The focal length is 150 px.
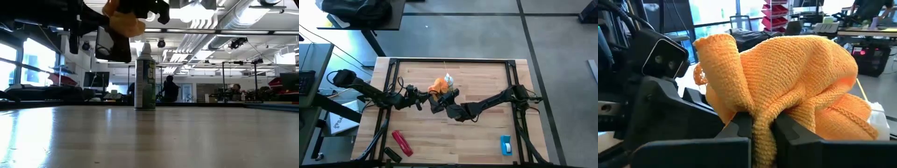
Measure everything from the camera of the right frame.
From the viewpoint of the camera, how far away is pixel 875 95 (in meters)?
2.07

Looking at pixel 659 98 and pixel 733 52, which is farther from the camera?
pixel 659 98

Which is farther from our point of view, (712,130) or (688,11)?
(688,11)

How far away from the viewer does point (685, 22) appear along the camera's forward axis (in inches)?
117.88

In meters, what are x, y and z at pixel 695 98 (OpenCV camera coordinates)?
(-0.054, 0.015, 0.155)

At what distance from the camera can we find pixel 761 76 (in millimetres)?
86

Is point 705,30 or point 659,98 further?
point 705,30

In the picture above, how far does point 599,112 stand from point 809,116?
142mm

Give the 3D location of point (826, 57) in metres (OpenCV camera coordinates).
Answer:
(0.047, -0.016, 0.090)

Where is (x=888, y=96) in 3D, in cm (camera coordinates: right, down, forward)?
(189.8, 16.7, 202.3)

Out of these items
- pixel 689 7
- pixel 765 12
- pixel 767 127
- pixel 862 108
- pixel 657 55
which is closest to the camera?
pixel 767 127

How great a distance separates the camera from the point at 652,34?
15.2cm

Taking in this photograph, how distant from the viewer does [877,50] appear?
255.0cm

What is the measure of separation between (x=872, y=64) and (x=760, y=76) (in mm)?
3361

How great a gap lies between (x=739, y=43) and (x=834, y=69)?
108.2 cm

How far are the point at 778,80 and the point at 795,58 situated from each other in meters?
0.02

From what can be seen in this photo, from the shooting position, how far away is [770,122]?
0.08 m

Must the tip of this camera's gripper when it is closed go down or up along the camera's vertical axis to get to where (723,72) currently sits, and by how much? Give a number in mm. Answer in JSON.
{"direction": "up", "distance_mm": 25}

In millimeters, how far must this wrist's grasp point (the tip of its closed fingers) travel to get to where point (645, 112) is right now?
88

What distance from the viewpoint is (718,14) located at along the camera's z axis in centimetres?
349.0

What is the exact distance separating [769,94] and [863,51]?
334.4 cm

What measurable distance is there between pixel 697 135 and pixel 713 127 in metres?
0.01

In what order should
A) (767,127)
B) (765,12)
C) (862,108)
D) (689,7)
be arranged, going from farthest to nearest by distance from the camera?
(765,12) > (689,7) > (862,108) > (767,127)

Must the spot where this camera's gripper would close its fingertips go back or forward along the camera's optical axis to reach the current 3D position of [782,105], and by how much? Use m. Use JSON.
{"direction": "back", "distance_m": 0.026}

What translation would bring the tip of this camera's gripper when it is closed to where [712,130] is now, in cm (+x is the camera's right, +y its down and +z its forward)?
(-3.8, 1.7, 0.6)

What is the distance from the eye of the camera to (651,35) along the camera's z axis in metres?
0.15

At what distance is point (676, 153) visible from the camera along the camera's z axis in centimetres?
3.5
